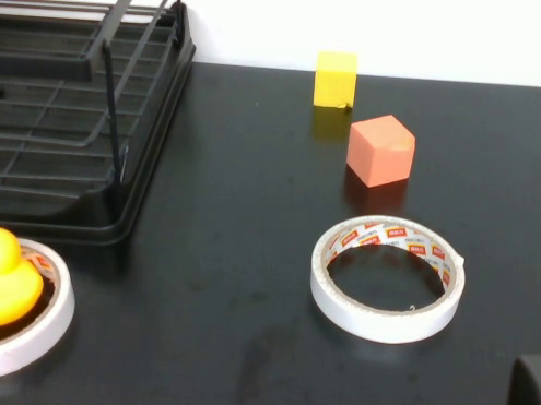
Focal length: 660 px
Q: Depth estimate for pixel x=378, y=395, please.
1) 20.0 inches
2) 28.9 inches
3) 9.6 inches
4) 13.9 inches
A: 4
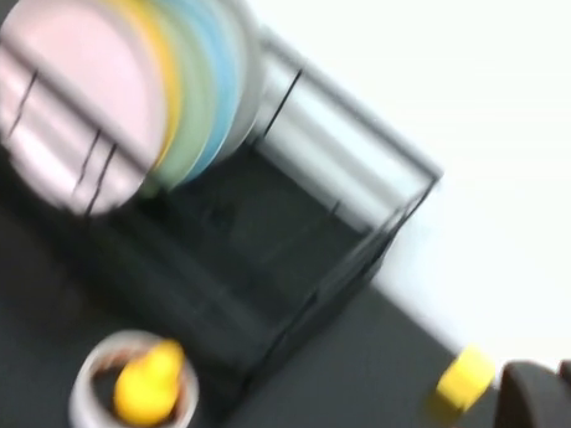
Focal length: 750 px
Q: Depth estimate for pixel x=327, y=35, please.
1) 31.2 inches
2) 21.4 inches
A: 1
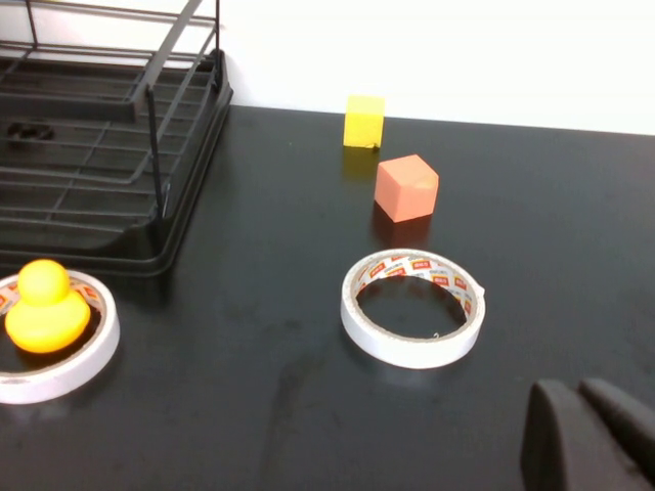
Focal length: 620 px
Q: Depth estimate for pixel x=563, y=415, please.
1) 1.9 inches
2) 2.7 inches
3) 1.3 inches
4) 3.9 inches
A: 4
